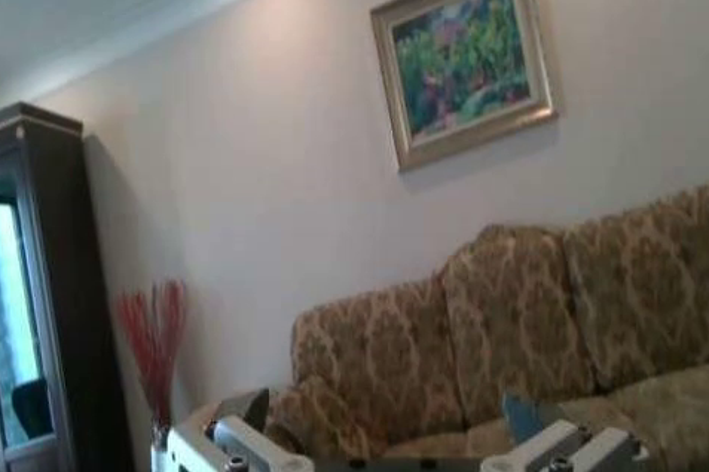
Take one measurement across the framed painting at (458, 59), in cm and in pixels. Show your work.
Actual size ≈ 78.0 cm
Edges: (383, 74), (541, 44)
Size in pixels = sqrt((541 - 383)^2 + (74 - 44)^2) = 161 px
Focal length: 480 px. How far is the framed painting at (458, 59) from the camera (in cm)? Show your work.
Distance = focal length * actual size / size in pixels = 480 * 78.0 / 161 = 232.5 cm
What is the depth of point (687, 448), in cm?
132.9
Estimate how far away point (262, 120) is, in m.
2.675
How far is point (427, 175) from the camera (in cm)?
246.7
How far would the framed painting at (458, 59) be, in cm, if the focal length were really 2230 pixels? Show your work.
Distance = focal length * actual size / size in pixels = 2230 * 78.0 / 161 = 1080.4 cm
